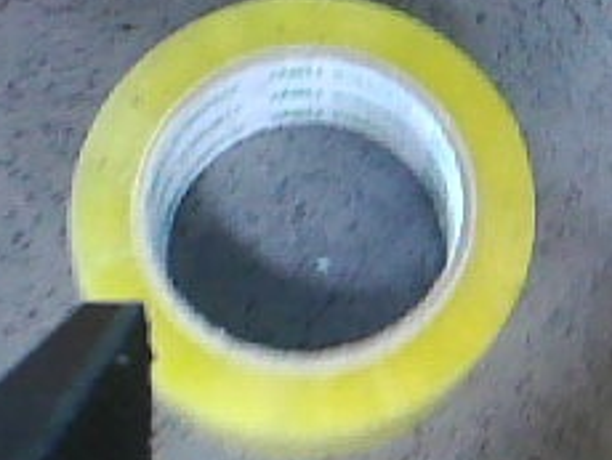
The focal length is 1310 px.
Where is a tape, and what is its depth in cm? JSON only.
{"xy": [272, 62], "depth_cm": 33.4}
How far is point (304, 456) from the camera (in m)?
0.34
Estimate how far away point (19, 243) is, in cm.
35.6
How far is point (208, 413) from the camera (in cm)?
30.0
